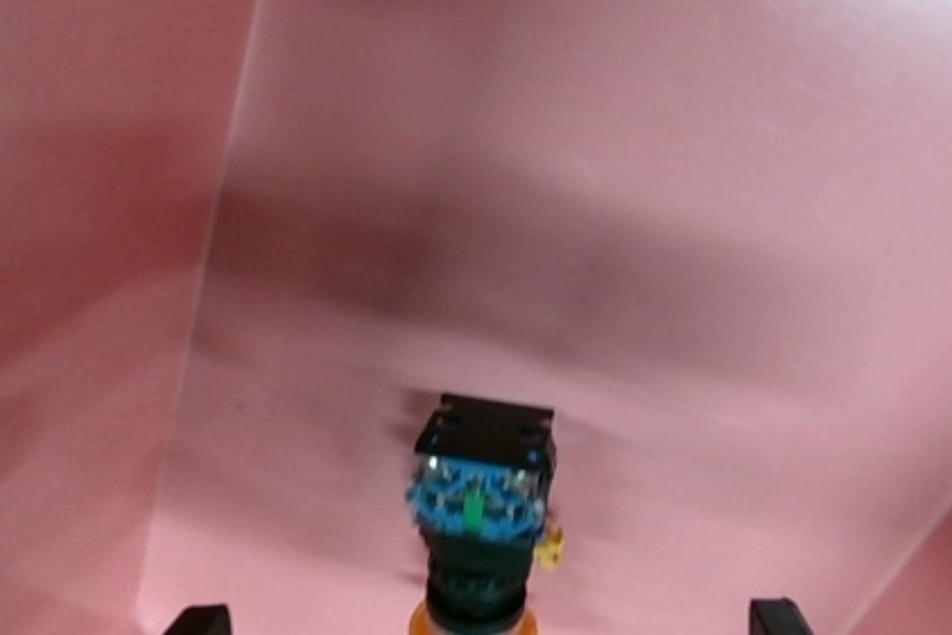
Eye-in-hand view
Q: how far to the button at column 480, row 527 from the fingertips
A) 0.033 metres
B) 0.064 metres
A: B)
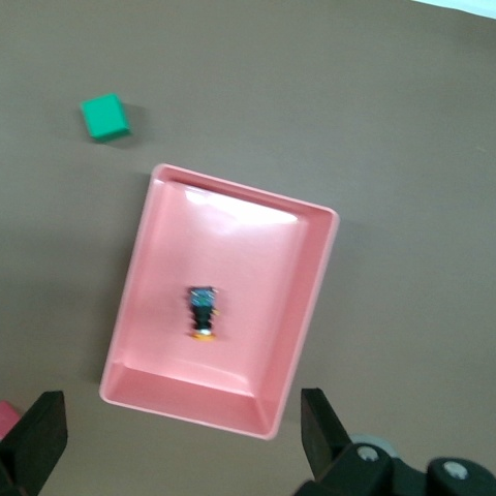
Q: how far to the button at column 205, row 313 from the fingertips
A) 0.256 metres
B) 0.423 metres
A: B)
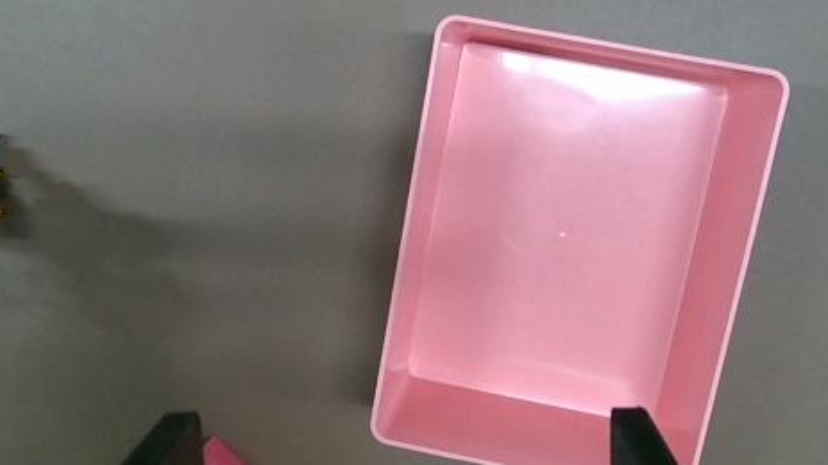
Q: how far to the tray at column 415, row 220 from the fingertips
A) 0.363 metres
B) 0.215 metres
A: A)
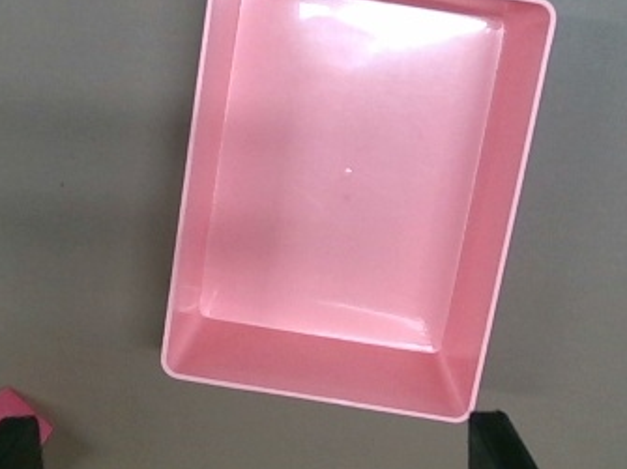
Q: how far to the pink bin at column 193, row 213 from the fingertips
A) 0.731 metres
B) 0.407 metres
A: B)
